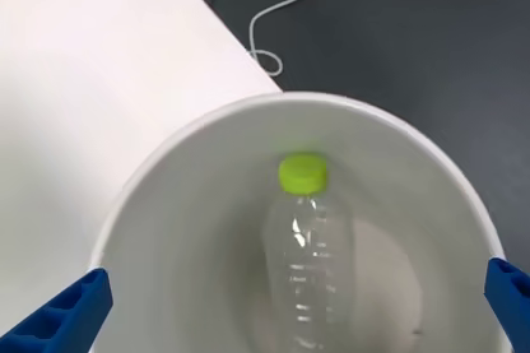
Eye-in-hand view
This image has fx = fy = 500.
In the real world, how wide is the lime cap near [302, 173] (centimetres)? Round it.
About 3 cm.

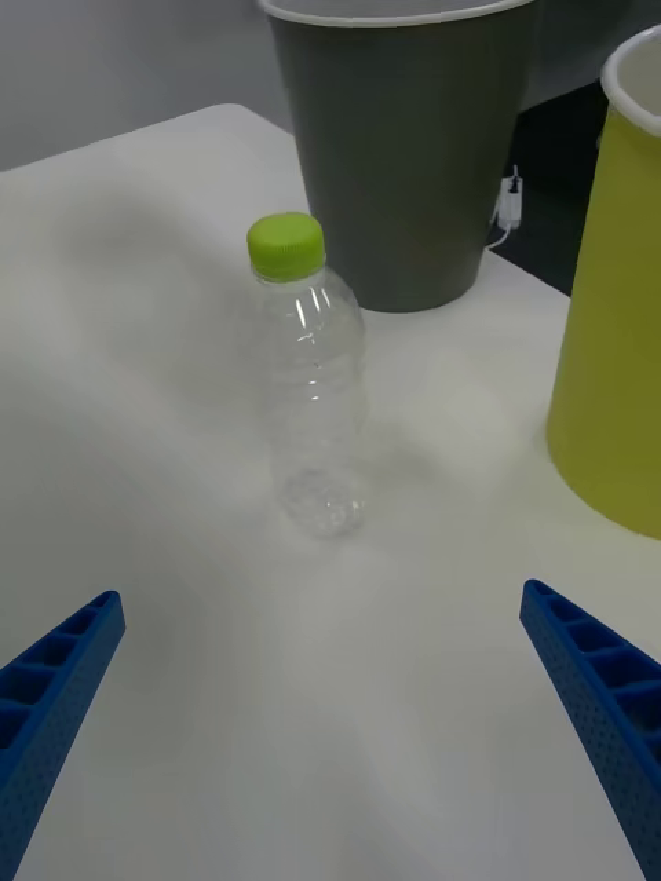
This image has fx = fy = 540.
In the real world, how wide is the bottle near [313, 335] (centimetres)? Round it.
About 5 cm.

